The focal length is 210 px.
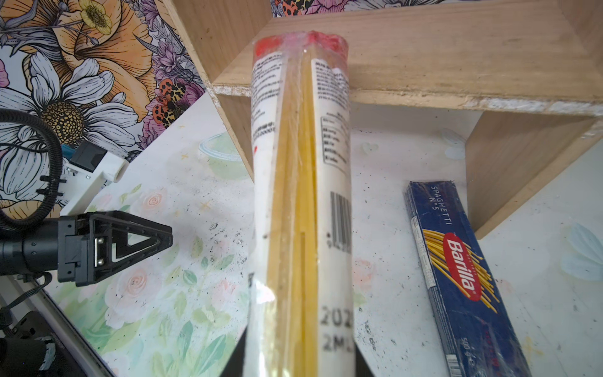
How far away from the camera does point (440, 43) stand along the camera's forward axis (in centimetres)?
23.2

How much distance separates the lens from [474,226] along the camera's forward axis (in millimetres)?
315

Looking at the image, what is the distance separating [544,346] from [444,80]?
0.310 m

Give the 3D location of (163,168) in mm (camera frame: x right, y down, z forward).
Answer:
(-343, -75, 545)

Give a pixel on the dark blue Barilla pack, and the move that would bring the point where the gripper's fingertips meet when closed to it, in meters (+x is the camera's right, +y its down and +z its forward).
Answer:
[463,277], offset (0.208, 0.039, 0.165)

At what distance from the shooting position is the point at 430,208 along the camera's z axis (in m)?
0.320

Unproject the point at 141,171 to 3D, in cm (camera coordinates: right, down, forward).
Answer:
(-40.9, -7.1, 55.6)

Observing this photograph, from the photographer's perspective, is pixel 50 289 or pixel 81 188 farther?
pixel 50 289

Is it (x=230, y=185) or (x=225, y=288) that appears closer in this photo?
(x=225, y=288)

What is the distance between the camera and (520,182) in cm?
23.4

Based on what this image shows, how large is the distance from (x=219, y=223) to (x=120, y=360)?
240 millimetres

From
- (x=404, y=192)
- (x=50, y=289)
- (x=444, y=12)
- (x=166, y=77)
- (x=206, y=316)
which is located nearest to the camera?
(x=444, y=12)

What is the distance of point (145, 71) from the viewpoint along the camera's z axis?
0.614m

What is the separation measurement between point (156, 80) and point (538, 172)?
0.858 meters

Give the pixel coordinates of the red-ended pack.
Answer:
[300, 163]

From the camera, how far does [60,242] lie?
21.3cm

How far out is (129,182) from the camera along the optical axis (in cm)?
54.0

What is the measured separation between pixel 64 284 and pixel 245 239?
370mm

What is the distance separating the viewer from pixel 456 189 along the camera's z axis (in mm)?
340
